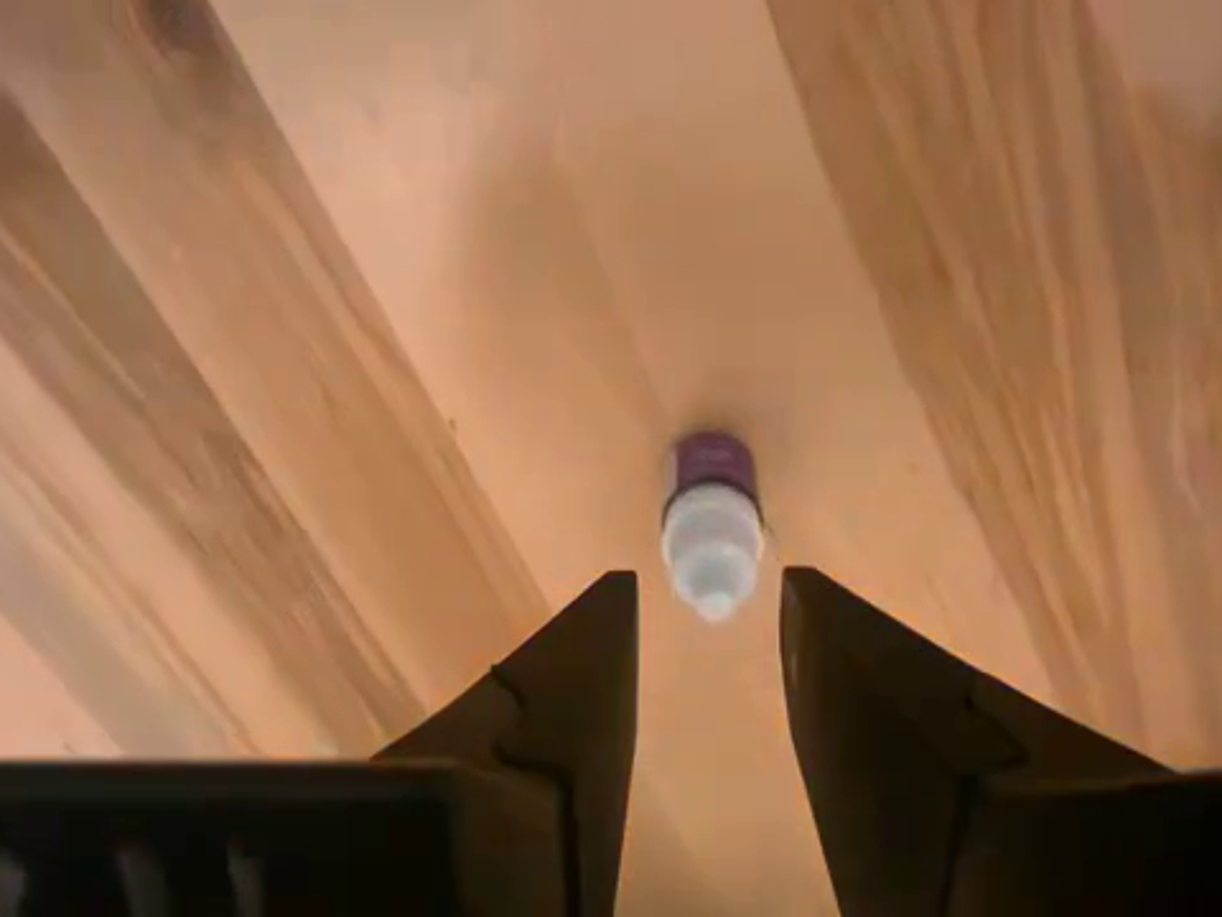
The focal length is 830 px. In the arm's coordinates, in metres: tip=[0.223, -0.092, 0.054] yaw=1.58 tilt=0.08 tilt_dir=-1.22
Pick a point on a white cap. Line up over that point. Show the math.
White cap: at (711, 523)
Spot straight below the gripper: (716, 502)
Gap right in the image: about 0.000 m
Gap up in the image: about -0.002 m
Image right, in the arm's axes = (cos(yaw), sin(yaw)) = (cos(1.58), sin(1.58)) = (-0.009, 1.000)
Image up, in the arm's axes = (-sin(yaw), cos(yaw)) = (-1.000, -0.009)
Move = gap right * image right + gap up * image up = 0.000 * (-0.009, 1.000) + (-0.002) * (-1.000, -0.009) = (0.002, 0.000) m
Target = tip + move = (0.223, -0.092) + (0.002, 0.000) = (0.225, -0.092) m
Length of the move = sqrt(0.002^2 + 0.000^2) = 0.002 m
Lined up before moving (within 0.02 m)? 0.002 < 0.02, so yes
